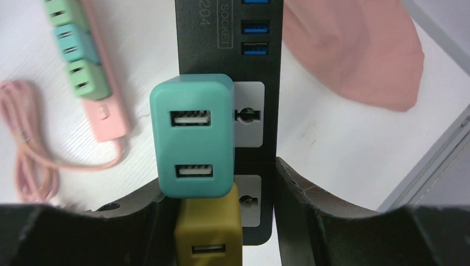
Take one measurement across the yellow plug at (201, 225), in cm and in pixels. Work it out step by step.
Actual size ≈ 2.4 cm
Endpoints: (176, 225), (240, 225)
Apparent size = 240 - 176 = 64 px
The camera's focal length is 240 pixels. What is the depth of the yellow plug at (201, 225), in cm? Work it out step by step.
Depth = focal length × actual size / apparent size = 240 × 2.4 / 64 = 9.0 cm
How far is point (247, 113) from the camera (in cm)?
11.9
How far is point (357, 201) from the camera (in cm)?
37.6
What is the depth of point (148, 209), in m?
0.073
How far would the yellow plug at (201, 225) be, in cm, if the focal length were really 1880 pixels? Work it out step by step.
Depth = focal length × actual size / apparent size = 1880 × 2.4 / 64 = 70.5 cm
